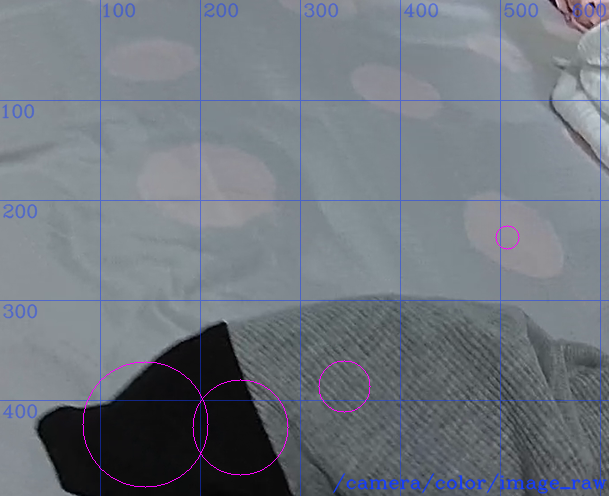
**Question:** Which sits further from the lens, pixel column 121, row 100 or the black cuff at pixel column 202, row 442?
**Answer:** pixel column 121, row 100

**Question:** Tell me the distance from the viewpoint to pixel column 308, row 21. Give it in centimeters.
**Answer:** 45.1

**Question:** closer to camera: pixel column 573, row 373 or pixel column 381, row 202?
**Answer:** pixel column 573, row 373

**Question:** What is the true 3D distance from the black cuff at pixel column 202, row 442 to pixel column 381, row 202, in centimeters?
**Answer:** 18.5

